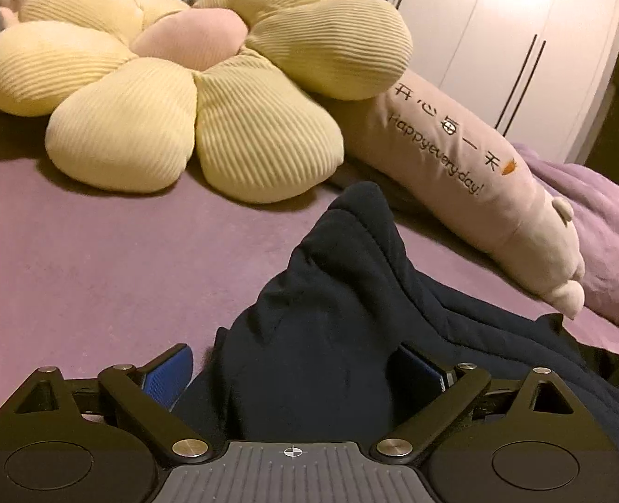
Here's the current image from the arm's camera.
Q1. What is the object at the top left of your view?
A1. It is a plush cushion shaped like a flower, with pale yellow ribbed petals.

Q2. How far does the camera sit from the navy garment at (337, 310)? A rough figure will do.
A2. 6 inches

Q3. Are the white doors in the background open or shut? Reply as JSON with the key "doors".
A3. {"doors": "shut"}

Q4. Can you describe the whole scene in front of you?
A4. A dark navy piece of clothing or fabric lies on a purple bed, just in front of your gripper. Behind it are a yellow flower-shaped cushion and a long pinkish bolster with writing on it. White cabinet doors with dark handles stand in the background.

Q5. Check if the purple bed at (59, 254) is closer to camera than the spot at (466, 383). True or false?
A5. false

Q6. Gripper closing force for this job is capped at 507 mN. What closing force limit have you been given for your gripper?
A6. 507 mN

Q7. Is the flower cushion at (198, 87) less than 30 inches from the camera? True or false?
A7. true

